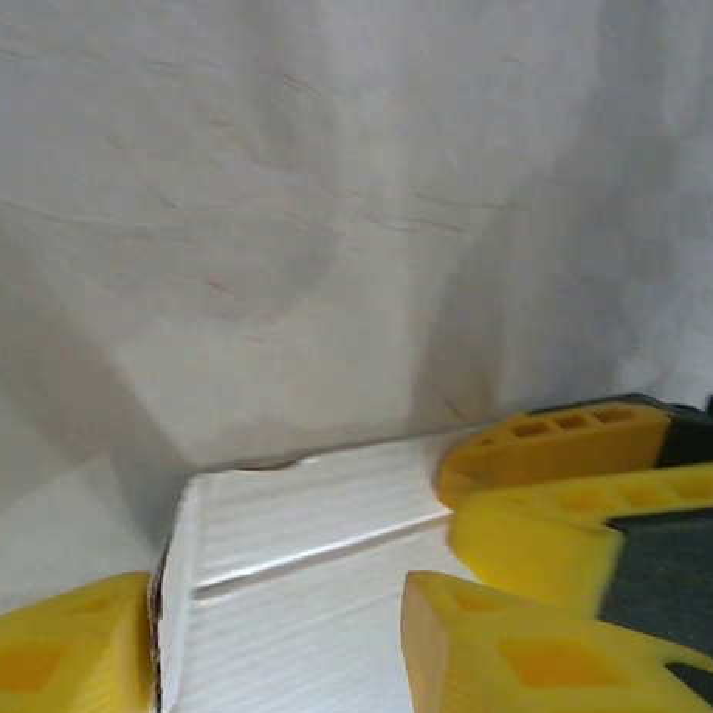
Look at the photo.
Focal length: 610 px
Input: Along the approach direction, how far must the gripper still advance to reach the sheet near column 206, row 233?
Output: 5 centimeters.
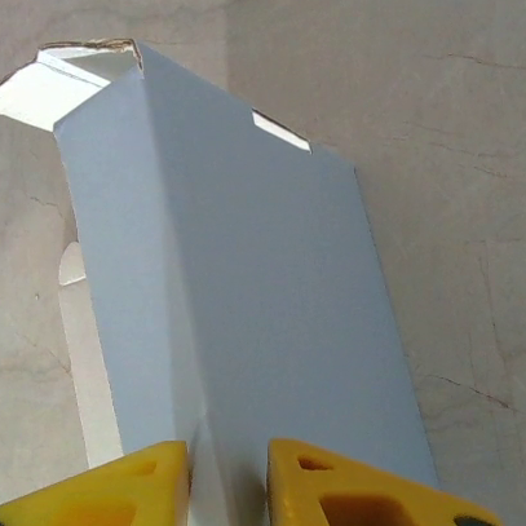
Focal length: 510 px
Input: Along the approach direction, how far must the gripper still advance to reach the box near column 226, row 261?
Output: 3 centimeters.
